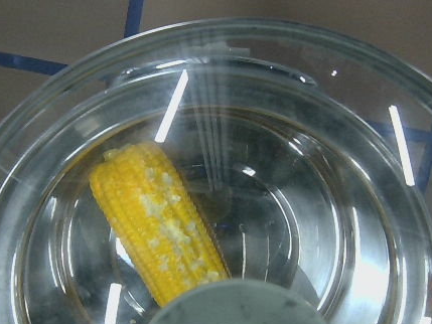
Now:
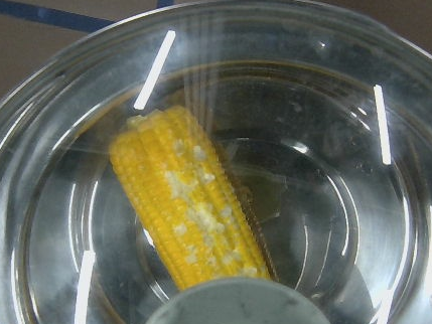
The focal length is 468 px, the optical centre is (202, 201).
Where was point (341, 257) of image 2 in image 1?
[287, 260]
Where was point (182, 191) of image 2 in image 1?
[154, 210]
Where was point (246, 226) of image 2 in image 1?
[207, 238]
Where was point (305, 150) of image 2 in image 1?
[252, 173]
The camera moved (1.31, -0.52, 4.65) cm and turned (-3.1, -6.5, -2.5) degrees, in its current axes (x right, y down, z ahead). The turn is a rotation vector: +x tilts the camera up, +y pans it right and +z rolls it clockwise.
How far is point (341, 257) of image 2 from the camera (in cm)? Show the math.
Match in image 1: (287, 260)
Lens distortion: small
Corrected for the turn = (287, 260) rotated by (3.1, 6.5, 2.5) degrees = (340, 241)
Parallax in y = 241 − 257 = -16 px
Pixels from centre = 241 − 201 = 40 px
Depth = (focal length × move down − pixels from centre × move ahead) / parallax = (468 × (-0.52) − 40 × 4.65) / (-16) = (-243.36 − 186) / (-16) = -429.36 / (-16) = 26.8 cm
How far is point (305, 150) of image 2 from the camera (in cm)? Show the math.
Match in image 1: (252, 173)
Lens distortion: small
Corrected for the turn = (252, 173) rotated by (3.1, 6.5, 2.5) degrees = (309, 150)
Parallax in x = 309 − 305 = 4 px, too small to triangulate
Depth ≈ 25.2 cm
